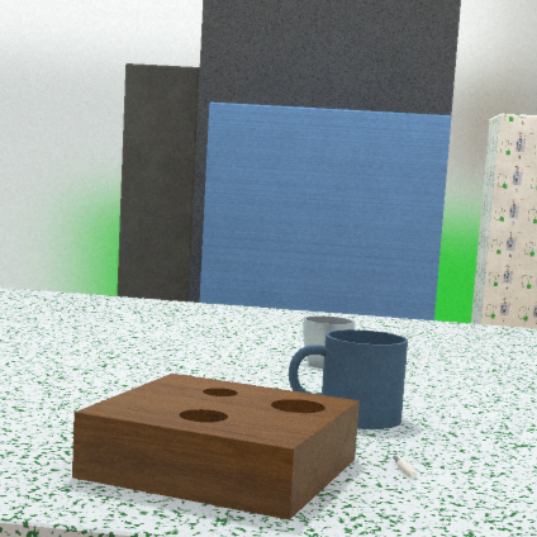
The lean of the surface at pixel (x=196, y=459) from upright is 0 degrees.
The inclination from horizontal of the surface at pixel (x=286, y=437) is 0 degrees.
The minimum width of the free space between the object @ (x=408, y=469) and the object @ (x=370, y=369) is 104 millimetres.
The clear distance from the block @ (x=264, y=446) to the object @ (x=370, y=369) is 100 millimetres.
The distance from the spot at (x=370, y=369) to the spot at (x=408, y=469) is 156 millimetres.
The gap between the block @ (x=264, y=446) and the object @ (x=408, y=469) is 33 millimetres.
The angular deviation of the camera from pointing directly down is 84 degrees.
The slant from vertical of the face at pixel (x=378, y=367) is 0 degrees.
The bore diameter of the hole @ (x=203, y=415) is 39 millimetres.
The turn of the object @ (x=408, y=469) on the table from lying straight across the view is 78 degrees.
